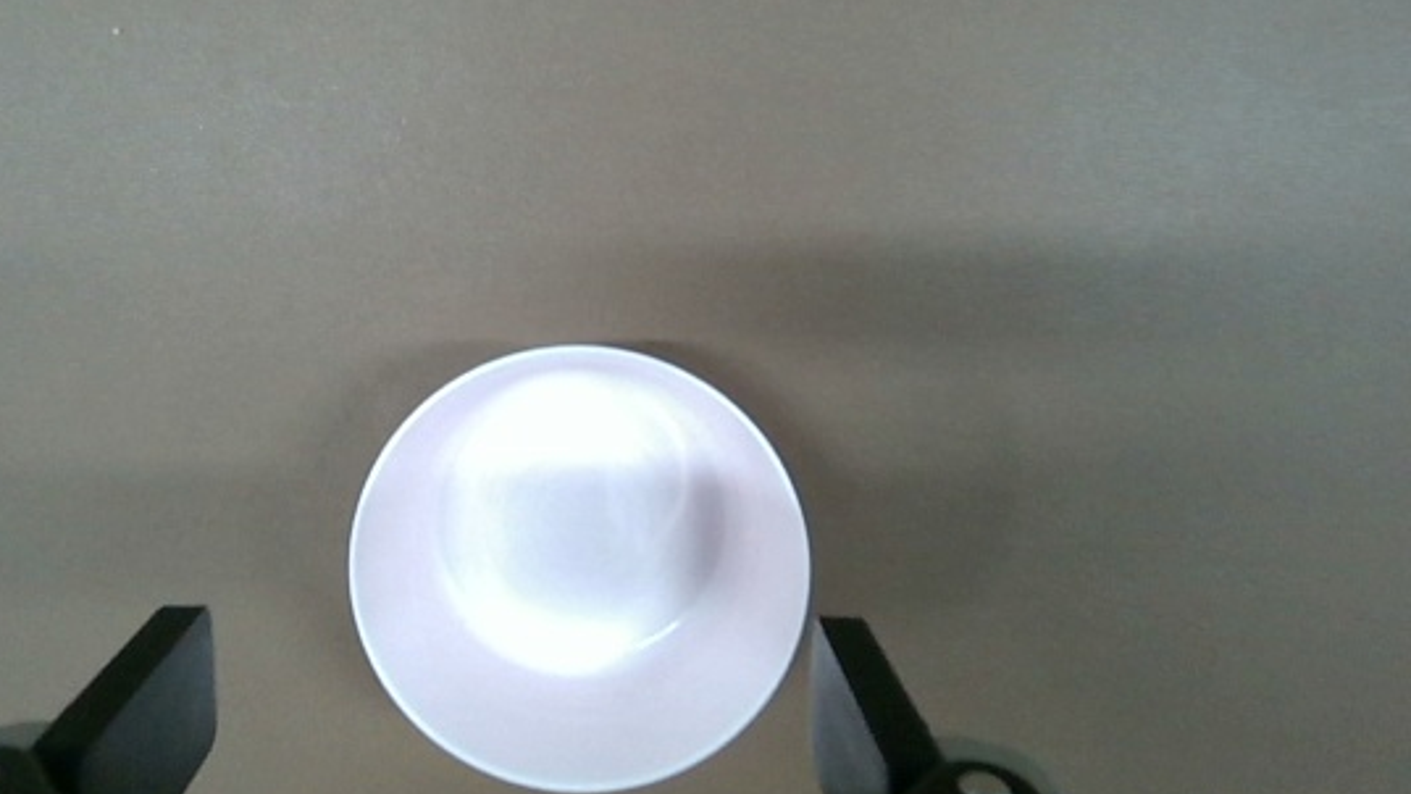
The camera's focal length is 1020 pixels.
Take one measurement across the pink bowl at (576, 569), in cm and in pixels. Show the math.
Actual size ≈ 12.0 cm
Edges: (348, 569), (810, 569)
Size in the image = 810 − 348 = 462 px
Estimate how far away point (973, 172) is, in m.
0.297
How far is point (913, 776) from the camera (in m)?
0.113
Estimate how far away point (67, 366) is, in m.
0.303
